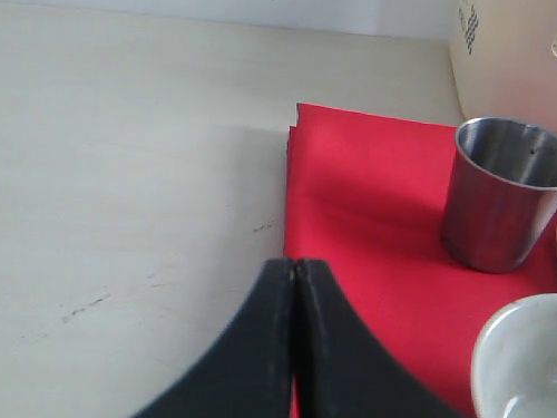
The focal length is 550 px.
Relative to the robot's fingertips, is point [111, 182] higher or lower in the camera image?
higher
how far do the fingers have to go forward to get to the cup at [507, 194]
7.4 inches
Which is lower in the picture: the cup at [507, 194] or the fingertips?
the fingertips
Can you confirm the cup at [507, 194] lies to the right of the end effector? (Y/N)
Y
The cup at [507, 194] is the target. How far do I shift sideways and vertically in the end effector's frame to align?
4.7 inches right, then 2.4 inches down
